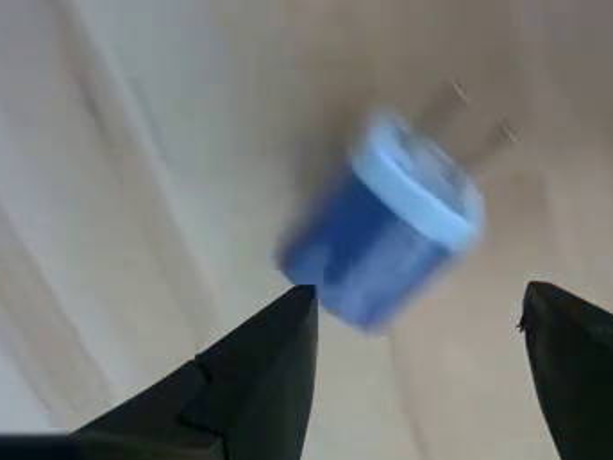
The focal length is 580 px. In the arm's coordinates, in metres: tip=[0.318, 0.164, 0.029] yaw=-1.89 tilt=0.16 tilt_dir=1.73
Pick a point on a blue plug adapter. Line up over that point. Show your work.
Blue plug adapter: pixel (385, 228)
Where the gripper would land: (439, 287)
Gap right in the image ≈ -0.011 m
Gap up in the image ≈ 0.015 m
Image right, in the arm's axes = (cos(yaw), sin(yaw)) = (cos(-1.89), sin(-1.89)) = (-0.314, -0.949)
Image up, in the arm's axes = (-sin(yaw), cos(yaw)) = (0.949, -0.314)
Move = gap right × image right + gap up × image up = -0.011 × (-0.314, -0.949) + 0.015 × (0.949, -0.314) = (0.018, 0.006) m
New position = tip + move = (0.318, 0.164) + (0.018, 0.006) = (0.336, 0.170) m
Length of the move = √(0.018² + 0.006²) = 0.019 m
Already lined up (within 0.02 m)? 0.019 < 0.02, so yes
